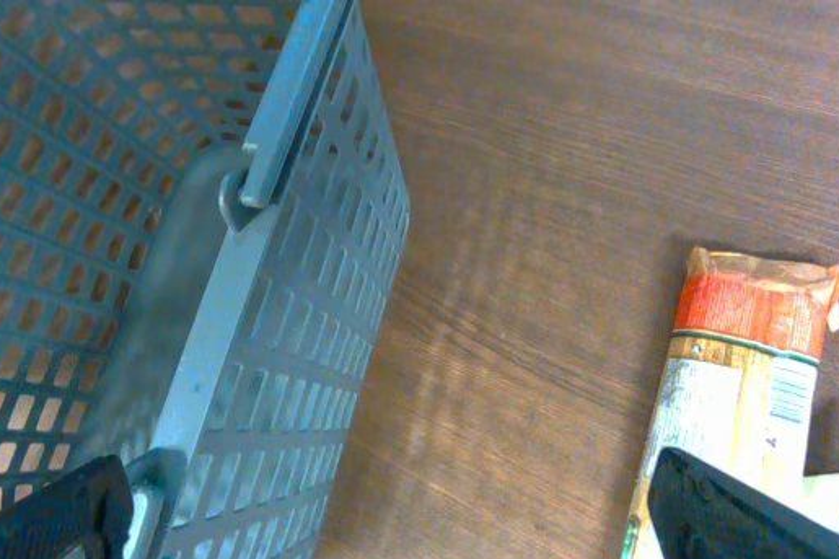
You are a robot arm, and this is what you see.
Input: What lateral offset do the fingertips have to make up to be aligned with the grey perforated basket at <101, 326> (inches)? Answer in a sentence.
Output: Lining my fingers up with the grey perforated basket at <101, 326> takes a sideways move of 10 inches to the left.
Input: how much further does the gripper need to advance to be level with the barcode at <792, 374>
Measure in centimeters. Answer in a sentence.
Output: Along the tool axis, the barcode at <792, 374> sits beyond the tool tip by 20 centimeters.
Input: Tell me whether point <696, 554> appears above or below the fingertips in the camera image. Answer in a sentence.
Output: Point <696, 554> appears below the fingertips in the camera image.
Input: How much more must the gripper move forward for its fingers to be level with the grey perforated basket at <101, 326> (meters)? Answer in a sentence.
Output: The axial distance from the jaws to the grey perforated basket at <101, 326> is 0.31 meters.
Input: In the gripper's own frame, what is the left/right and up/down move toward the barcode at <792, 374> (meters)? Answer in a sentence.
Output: To center the barcode at <792, 374> on the tool axis, the gripper moves 0.25 meters to the right and 0.12 meters down.
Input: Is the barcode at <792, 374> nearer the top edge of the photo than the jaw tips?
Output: Yes.
